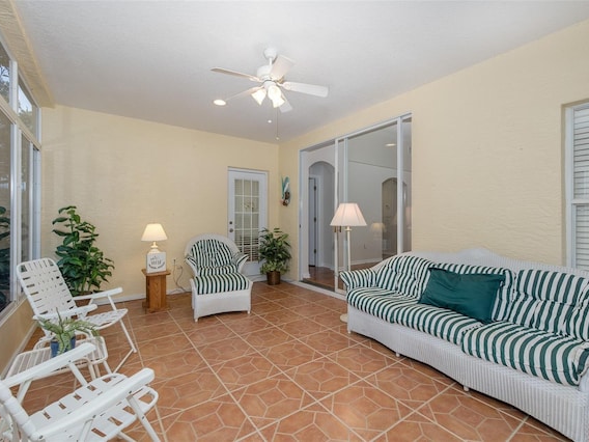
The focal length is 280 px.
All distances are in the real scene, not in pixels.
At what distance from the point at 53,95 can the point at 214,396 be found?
4115 millimetres

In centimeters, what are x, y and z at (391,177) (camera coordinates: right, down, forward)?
(140, -62, 398)

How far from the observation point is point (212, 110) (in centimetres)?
411

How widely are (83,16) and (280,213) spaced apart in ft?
13.8

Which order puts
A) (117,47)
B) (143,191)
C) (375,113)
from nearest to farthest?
(117,47), (375,113), (143,191)

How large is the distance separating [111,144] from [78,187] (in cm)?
78

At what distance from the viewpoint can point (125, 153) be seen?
4.51m

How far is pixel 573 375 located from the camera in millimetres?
1536

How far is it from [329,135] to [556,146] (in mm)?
3020

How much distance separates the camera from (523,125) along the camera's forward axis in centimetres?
248

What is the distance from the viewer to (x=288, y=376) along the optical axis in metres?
2.32

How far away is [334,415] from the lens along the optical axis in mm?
1843

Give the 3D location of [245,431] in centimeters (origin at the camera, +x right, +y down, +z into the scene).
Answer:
(-30, 128, 173)

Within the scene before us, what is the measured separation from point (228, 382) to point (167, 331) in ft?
4.55

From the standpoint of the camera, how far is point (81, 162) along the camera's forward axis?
13.9 feet

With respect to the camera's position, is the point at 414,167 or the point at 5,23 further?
the point at 414,167

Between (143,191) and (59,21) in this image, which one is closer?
(59,21)

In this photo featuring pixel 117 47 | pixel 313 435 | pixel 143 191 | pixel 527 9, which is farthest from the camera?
pixel 143 191

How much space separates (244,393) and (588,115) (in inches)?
140

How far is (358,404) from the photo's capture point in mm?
1944

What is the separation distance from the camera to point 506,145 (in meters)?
2.60

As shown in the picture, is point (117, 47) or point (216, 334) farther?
point (216, 334)

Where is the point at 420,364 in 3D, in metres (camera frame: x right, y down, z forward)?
(1.12, 1.27, 2.44)
